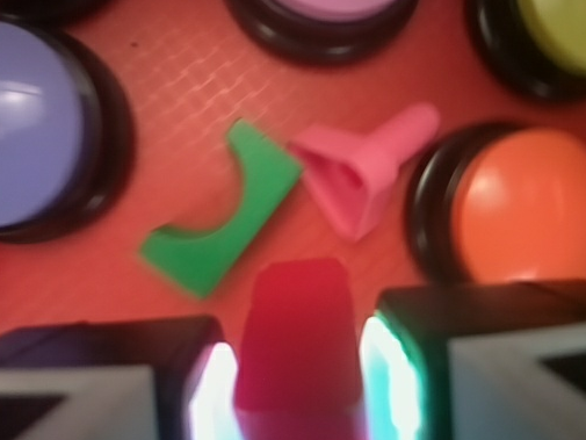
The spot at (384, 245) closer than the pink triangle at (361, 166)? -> No.
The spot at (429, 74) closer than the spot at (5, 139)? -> No.
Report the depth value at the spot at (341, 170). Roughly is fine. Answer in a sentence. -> The spot at (341, 170) lies at roughly 15 centimeters from the camera.
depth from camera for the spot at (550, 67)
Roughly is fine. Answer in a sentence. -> The spot at (550, 67) is at a depth of 15 centimeters.
